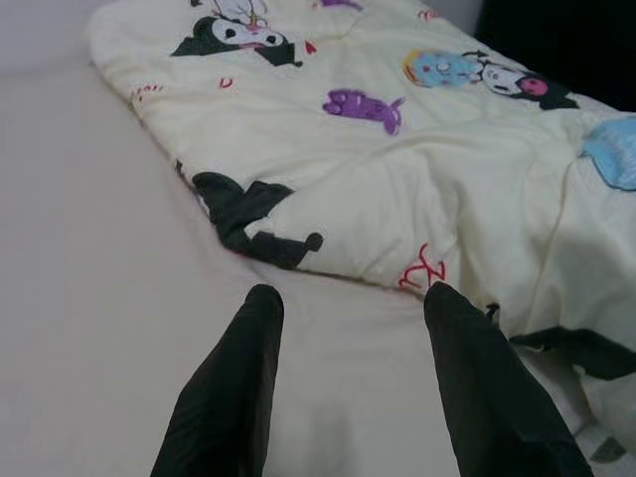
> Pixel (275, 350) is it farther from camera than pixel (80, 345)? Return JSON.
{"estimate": false}
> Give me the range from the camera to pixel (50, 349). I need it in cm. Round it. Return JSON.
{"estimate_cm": 37}
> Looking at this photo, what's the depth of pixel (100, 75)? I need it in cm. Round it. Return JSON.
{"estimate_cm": 68}
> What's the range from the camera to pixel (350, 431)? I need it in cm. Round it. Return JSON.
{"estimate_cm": 33}
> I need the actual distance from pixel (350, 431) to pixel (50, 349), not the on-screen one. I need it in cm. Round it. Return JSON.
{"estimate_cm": 28}
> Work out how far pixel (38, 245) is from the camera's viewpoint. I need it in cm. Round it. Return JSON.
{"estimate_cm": 45}
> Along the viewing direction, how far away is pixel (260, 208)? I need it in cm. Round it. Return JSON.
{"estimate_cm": 43}
